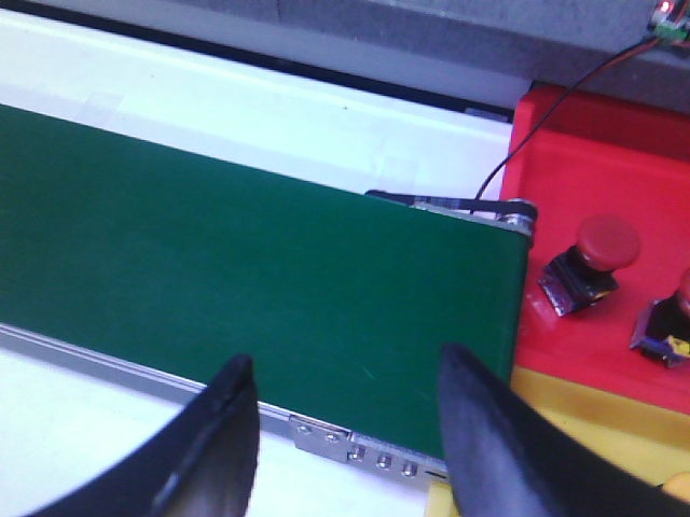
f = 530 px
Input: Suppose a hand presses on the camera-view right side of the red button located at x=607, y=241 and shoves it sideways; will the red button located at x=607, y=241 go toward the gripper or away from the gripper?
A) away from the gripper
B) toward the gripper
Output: B
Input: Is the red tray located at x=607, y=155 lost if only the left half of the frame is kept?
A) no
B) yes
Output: B
